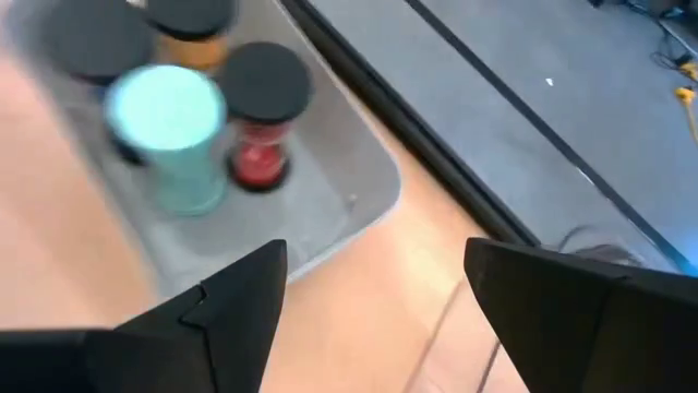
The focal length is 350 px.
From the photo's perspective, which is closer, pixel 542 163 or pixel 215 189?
pixel 215 189

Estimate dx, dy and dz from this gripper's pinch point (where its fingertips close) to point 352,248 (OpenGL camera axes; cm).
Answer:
(-0.8, -1.9, -15.1)

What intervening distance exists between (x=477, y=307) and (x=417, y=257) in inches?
2.36

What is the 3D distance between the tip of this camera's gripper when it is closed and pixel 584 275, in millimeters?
55

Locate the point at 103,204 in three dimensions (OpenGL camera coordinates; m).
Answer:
(-0.157, -0.005, -0.225)

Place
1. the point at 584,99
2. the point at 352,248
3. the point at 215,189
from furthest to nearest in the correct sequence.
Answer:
the point at 584,99, the point at 352,248, the point at 215,189

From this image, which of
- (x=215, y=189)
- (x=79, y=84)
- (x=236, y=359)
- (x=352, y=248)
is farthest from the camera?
(x=352, y=248)

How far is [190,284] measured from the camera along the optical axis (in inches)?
8.79

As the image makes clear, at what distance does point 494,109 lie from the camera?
1566mm

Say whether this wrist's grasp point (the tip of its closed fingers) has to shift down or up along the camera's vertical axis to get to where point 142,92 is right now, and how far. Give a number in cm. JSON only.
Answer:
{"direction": "up", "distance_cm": 6.4}

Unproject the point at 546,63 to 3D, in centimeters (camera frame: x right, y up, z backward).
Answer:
(100.4, 67.1, -178.7)

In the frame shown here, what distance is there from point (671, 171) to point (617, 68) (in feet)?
2.059

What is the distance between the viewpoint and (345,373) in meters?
0.229

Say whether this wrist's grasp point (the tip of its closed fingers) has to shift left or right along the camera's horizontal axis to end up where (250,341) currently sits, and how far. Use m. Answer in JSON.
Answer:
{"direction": "left", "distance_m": 0.032}

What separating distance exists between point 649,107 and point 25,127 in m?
2.516

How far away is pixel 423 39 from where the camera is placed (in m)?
1.596

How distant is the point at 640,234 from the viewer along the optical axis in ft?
5.110

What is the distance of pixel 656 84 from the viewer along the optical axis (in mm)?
1993

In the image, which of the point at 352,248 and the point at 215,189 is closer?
the point at 215,189

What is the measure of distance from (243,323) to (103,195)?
0.207 m

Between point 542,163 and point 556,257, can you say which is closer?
point 556,257

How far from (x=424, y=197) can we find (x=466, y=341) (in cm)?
11.3

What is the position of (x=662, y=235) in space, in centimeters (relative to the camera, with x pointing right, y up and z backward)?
(141.9, -17.6, -159.2)

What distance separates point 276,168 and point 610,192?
1.825 meters

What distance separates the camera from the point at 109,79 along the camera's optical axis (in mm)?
155

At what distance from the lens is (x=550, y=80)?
1751mm

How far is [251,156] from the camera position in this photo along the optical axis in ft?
0.717
